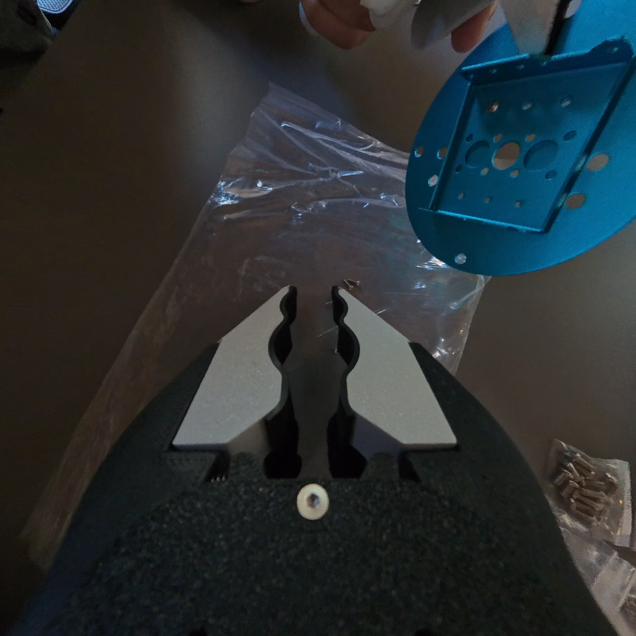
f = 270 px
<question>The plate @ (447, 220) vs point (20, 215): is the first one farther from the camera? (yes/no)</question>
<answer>No.</answer>
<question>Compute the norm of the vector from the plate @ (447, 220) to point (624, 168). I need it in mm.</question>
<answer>47 mm.</answer>
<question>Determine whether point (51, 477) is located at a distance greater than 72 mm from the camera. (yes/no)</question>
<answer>Yes.</answer>
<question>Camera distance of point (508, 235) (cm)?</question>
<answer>9.3 cm.</answer>
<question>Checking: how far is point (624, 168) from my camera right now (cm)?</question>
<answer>7.0 cm.</answer>
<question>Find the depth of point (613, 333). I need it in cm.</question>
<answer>15.8 cm.</answer>
